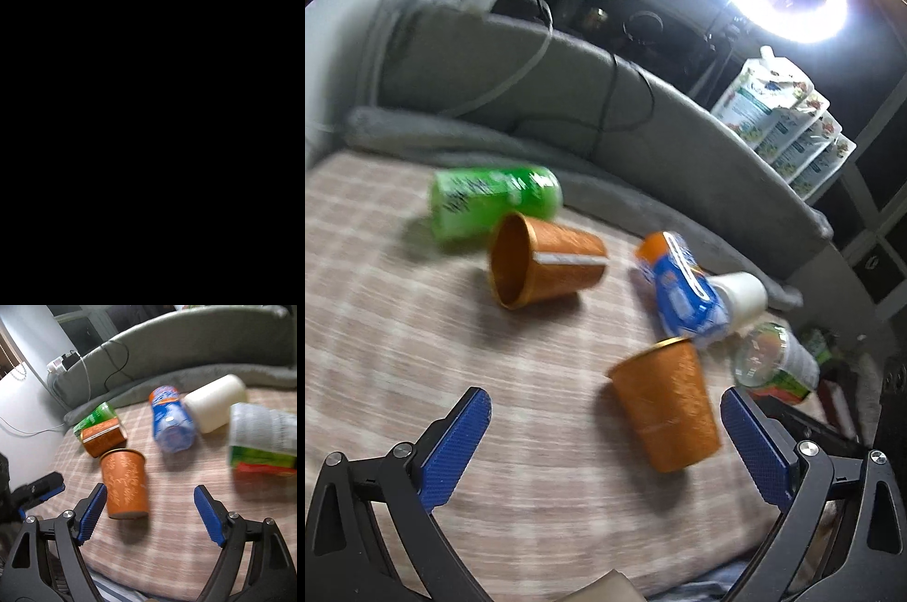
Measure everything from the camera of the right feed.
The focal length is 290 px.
the blue-and-orange bottle at pixel (682, 287) depth estimate - 0.267 metres
the green bottle at pixel (492, 198)-the grey cushion at pixel (565, 107) closer to camera - The green bottle
lens-to-point (713, 316) distance - 0.248 metres
depth of point (774, 356) - 0.269 metres
the green bottle at pixel (492, 198) distance from the grey cushion at pixel (565, 107) - 0.176 metres
camera-to-white cup at pixel (743, 294) distance - 0.299 metres
